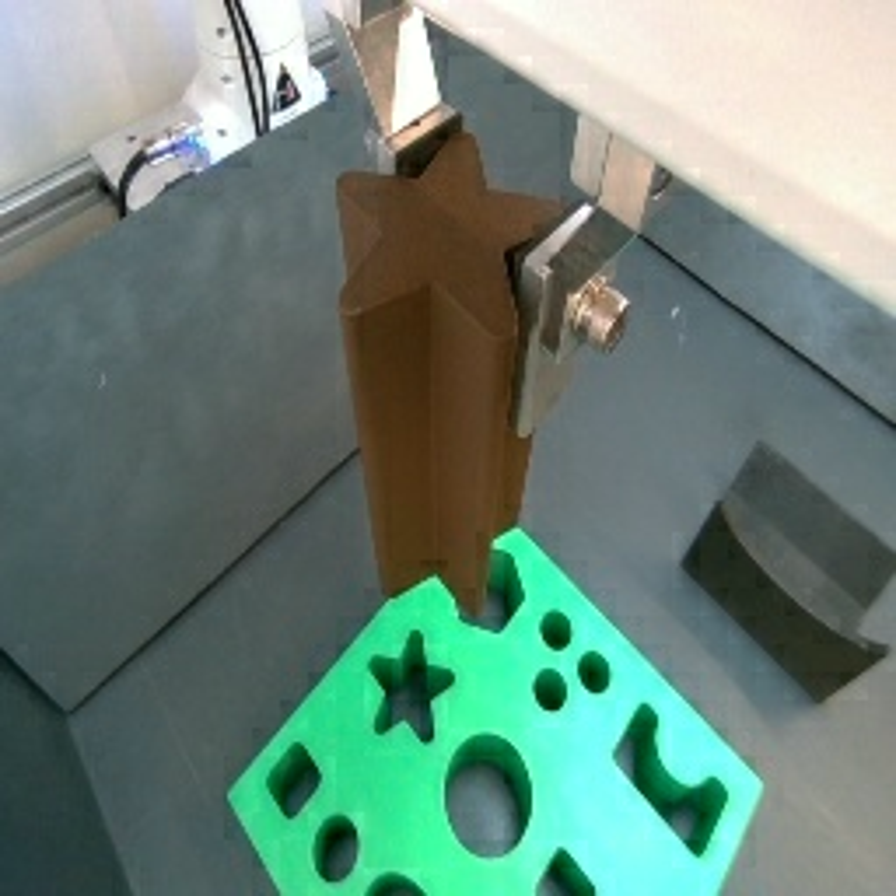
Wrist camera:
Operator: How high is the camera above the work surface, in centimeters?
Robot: 39.8 centimeters
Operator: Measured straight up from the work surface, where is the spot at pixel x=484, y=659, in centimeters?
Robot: 4.7 centimeters
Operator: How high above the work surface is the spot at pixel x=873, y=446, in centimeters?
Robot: 0.0 centimeters
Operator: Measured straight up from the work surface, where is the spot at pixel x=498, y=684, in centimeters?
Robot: 4.7 centimeters
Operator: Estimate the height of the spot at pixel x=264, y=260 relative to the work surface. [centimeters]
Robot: 11.5 centimeters
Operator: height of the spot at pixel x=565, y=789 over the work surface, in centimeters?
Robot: 4.7 centimeters
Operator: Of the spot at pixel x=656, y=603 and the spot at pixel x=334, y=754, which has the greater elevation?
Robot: The spot at pixel x=334, y=754
